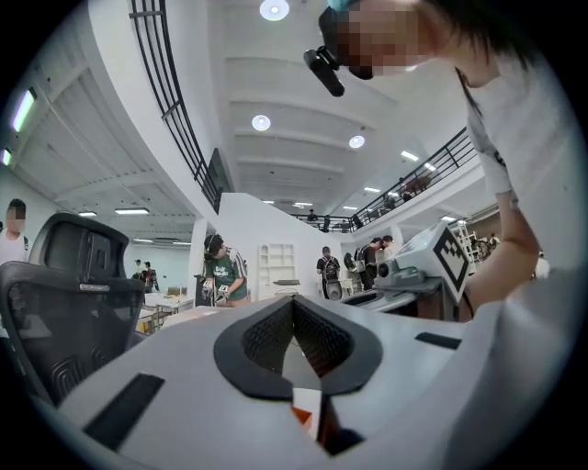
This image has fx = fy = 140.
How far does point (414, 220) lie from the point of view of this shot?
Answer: Maybe 3.62 m.
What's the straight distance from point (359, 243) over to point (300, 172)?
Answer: The distance is about 3.96 m.
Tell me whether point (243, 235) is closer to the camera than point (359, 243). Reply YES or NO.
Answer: YES
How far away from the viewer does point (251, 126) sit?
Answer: That's 3.68 m.
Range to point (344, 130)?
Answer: I'd estimate 3.86 m.
